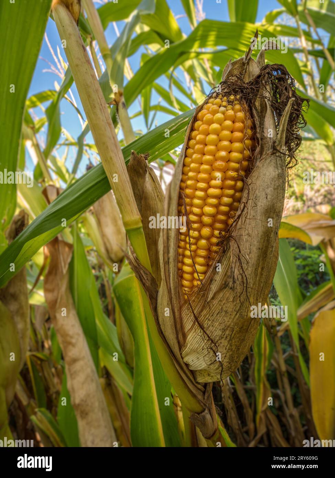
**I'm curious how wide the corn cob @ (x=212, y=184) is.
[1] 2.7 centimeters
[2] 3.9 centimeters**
[2]

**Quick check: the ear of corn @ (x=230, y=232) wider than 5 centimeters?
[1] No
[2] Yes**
[2]

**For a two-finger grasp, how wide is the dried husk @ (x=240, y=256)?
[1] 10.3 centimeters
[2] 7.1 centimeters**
[2]

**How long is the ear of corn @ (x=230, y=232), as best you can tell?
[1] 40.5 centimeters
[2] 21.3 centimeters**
[2]

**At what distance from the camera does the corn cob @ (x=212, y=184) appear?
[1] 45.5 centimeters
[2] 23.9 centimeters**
[2]

